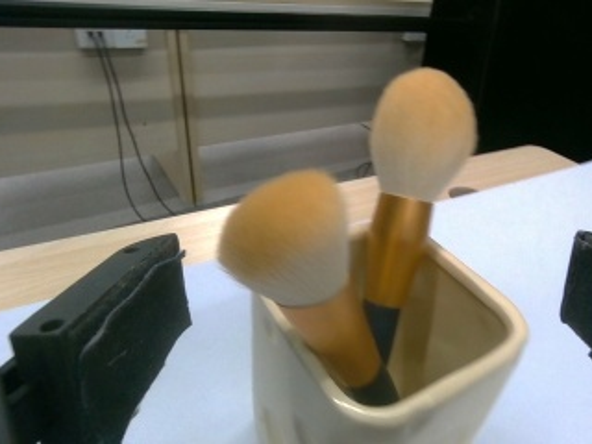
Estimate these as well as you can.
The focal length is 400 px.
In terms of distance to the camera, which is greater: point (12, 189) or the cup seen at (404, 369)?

point (12, 189)

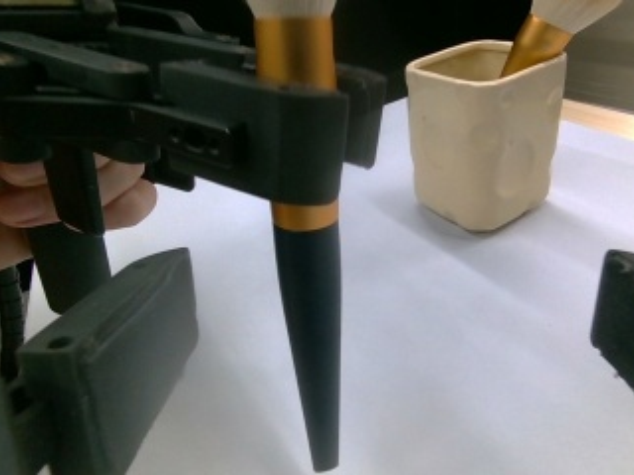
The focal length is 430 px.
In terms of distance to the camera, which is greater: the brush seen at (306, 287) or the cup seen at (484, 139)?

cup

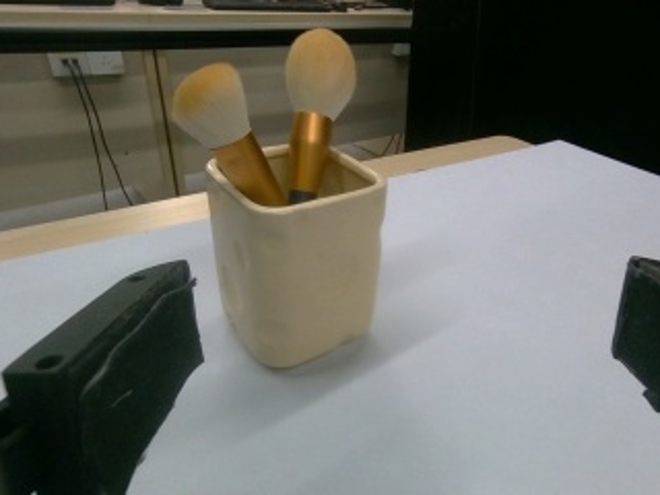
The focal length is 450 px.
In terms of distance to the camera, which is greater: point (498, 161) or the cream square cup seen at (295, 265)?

point (498, 161)

